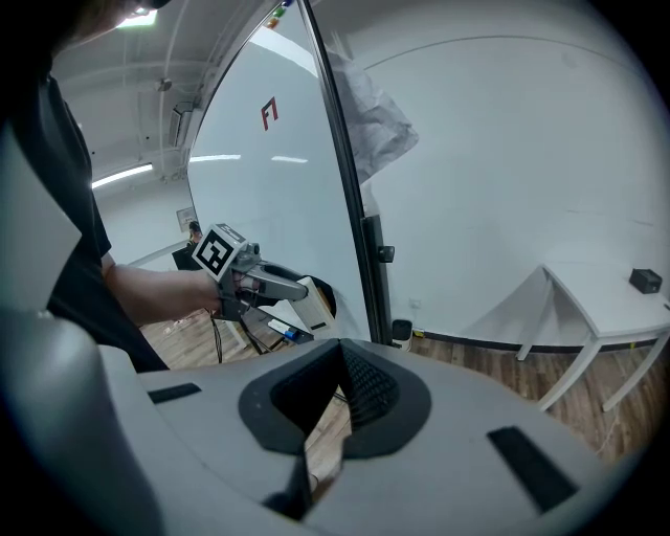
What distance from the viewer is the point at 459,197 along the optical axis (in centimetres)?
75.3

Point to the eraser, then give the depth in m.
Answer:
(317, 297), 0.271 m

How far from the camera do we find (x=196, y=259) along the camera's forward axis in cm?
19.7

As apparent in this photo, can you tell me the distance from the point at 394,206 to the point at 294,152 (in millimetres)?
903

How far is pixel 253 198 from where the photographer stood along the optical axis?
1.178 ft

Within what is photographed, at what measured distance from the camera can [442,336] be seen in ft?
3.64

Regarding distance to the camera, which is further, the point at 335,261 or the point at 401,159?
the point at 401,159

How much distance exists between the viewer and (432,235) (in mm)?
921

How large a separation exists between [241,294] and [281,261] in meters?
0.16

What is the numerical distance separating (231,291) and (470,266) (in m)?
1.21

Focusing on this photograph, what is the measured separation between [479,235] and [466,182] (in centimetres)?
32.3

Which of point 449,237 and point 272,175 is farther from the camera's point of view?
point 449,237

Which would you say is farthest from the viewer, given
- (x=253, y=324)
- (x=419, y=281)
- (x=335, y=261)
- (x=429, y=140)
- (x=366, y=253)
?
(x=253, y=324)

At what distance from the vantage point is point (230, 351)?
1.51 m

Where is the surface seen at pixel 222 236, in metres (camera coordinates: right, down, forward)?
(-0.170, -0.041, 0.203)

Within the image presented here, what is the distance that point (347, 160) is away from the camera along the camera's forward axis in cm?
19.6

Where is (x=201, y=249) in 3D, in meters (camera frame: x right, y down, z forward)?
(-0.207, -0.022, 0.197)

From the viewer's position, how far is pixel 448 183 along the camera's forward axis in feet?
2.49
